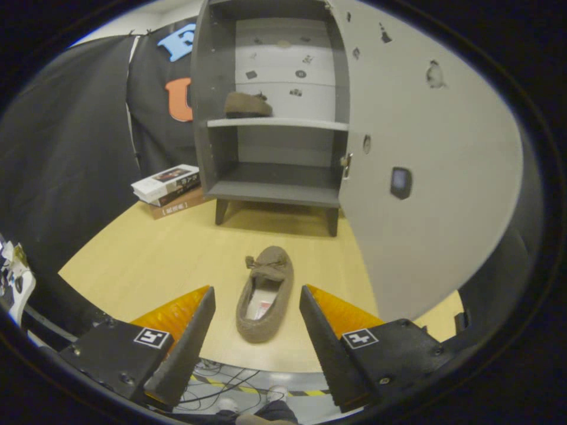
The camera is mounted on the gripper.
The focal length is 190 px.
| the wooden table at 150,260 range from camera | 42.2 centimetres. |
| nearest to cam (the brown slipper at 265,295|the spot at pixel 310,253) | The brown slipper at 265,295. |
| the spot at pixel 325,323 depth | 9.0 centimetres. |
